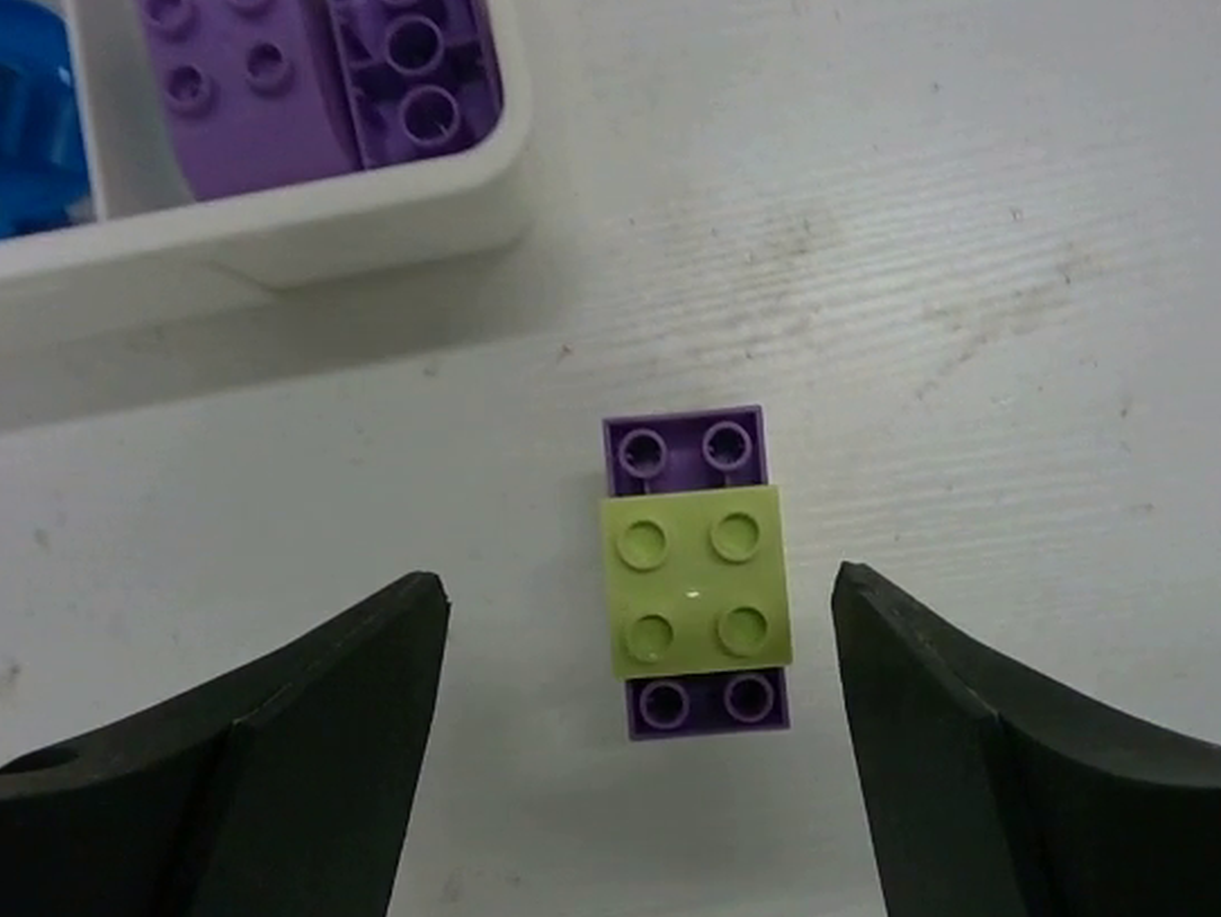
Drawing a vertical line through the purple lego seen at (230, 5), how many of the lime brick seen at (692, 557) and the purple lego seen at (230, 5) lie strictly to its left in the picture: none or one?
Answer:
None
If the picture were flipped upside down, would the lime brick seen at (692, 557) be below the purple brick seen at (746, 701)?
Answer:
Yes
Suppose the picture is mirrored left-to-right. Is the lime brick seen at (692, 557) then to the right or left of the purple lego seen at (230, 5)?
Answer:
Left
Suppose the photo is turned upside down. Does the purple brick seen at (746, 701) end up nearer the top than the lime brick seen at (692, 557)?
Answer:
Yes
